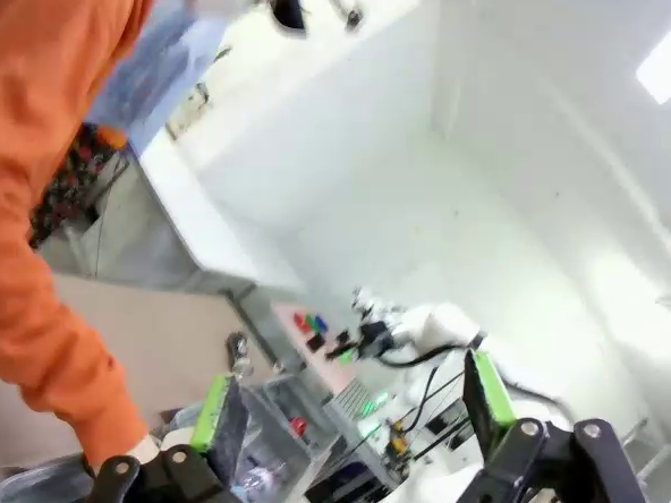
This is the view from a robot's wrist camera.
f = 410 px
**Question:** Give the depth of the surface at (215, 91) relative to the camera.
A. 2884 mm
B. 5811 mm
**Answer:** A

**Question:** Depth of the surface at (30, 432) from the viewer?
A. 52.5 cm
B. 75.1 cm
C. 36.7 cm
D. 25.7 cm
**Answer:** C

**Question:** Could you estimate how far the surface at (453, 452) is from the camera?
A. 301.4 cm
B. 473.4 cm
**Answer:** A

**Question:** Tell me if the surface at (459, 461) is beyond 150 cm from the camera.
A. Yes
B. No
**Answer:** A

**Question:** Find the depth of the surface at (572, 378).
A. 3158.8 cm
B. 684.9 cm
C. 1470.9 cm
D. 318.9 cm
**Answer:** D

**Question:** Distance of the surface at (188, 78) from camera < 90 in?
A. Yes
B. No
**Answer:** A

